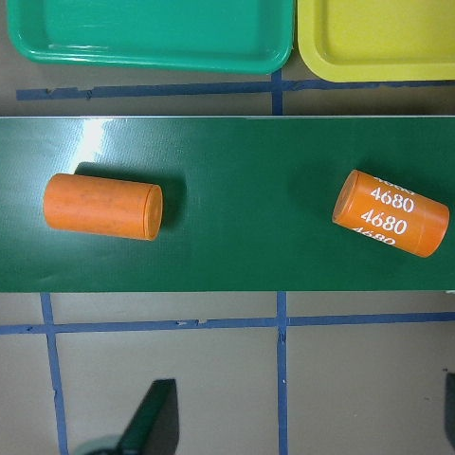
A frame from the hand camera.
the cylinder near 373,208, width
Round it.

About 4 centimeters.

